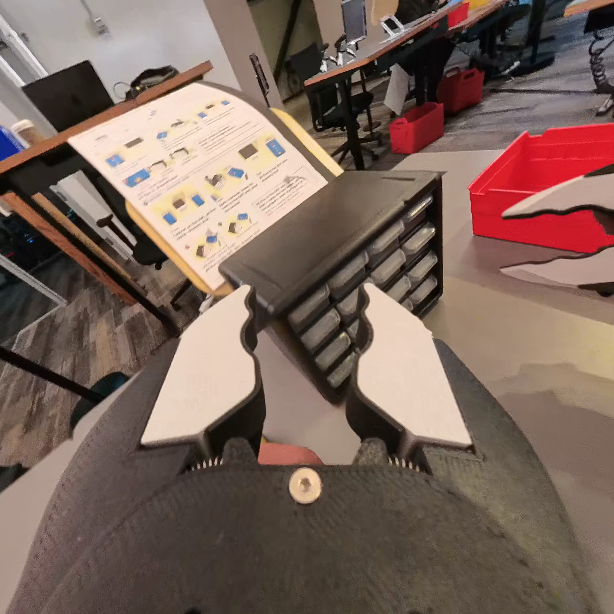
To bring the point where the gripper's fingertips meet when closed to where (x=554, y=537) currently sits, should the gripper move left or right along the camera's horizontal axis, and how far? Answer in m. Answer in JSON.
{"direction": "right", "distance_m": 0.044}

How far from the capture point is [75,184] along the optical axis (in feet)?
9.40

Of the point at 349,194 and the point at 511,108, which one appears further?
the point at 511,108

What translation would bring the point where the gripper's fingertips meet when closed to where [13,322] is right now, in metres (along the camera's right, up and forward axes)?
(-3.943, -0.223, 3.319)

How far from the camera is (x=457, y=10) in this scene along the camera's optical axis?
230.1 cm

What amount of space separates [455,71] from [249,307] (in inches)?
166.66

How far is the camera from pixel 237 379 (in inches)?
2.95

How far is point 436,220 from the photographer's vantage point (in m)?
0.34

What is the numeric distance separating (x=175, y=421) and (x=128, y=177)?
1.579 ft

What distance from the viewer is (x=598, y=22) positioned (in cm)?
114.9

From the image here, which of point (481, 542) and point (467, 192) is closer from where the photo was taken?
point (481, 542)

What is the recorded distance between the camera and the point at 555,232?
0.40 m

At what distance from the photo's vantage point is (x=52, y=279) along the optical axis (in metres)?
4.25

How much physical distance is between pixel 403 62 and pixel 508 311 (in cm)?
356.6

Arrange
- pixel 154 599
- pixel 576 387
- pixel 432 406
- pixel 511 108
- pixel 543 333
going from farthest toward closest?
pixel 511 108
pixel 543 333
pixel 576 387
pixel 432 406
pixel 154 599

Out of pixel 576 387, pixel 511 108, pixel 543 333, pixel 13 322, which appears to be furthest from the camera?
pixel 13 322

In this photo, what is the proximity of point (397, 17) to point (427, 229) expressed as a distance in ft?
9.81

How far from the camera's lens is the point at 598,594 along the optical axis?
0.20 m

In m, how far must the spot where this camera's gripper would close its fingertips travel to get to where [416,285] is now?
0.30

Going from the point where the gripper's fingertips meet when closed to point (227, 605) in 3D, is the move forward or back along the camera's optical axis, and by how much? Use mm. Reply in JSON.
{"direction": "back", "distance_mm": 106}

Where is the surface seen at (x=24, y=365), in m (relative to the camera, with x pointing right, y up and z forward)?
(-1.430, -0.294, 1.304)

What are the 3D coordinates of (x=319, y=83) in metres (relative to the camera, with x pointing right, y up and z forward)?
(0.109, 1.937, 2.230)

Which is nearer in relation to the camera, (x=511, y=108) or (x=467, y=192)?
(x=467, y=192)

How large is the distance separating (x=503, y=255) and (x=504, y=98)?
3.43 meters

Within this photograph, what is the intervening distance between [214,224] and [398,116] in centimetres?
412.7

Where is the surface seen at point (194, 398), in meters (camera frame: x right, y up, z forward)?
(-0.030, -0.025, 0.070)

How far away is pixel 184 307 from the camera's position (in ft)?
6.92
